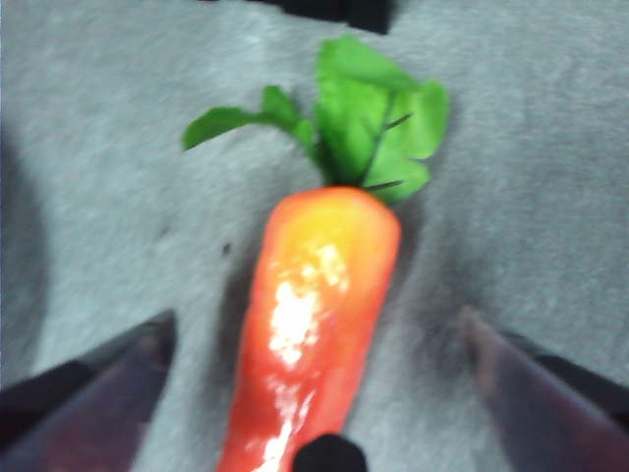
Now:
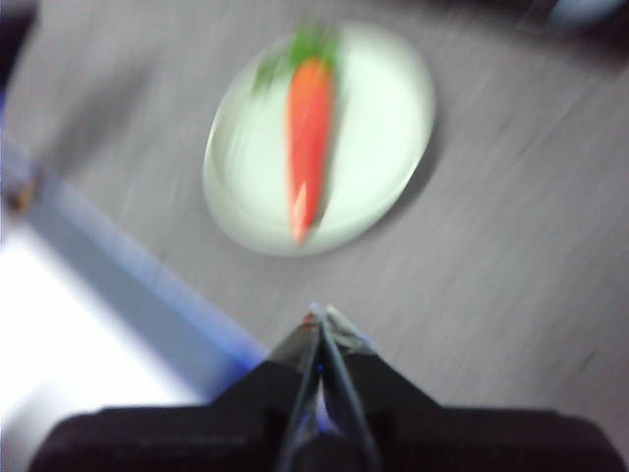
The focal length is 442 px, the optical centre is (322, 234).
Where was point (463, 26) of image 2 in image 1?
out of view
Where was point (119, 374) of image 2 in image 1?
out of view
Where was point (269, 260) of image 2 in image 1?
out of view
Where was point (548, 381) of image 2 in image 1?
out of view
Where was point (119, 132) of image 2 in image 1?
out of view
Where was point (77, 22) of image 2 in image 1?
out of view
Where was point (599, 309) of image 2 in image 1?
out of view
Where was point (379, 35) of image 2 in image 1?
out of view
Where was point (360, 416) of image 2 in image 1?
on the gripper
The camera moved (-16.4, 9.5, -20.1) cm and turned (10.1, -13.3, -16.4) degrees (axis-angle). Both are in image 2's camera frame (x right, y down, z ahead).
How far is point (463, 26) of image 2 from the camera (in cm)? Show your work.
Match in image 1: out of view, so can't triangulate
Depth ≈ 44.1 cm
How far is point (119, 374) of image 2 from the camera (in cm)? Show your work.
Match in image 1: out of view, so can't triangulate
Depth ≈ 36.5 cm
